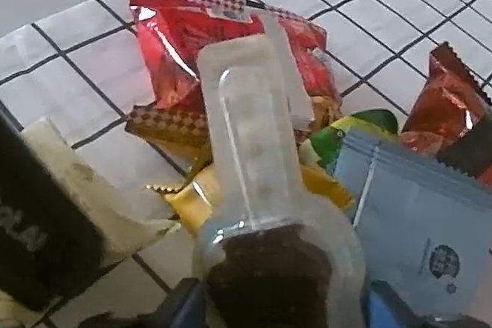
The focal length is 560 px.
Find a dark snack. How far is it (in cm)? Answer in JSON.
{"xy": [267, 288], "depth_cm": 13.7}
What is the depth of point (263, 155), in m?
0.148
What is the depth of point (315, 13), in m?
0.307
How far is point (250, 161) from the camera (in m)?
0.148
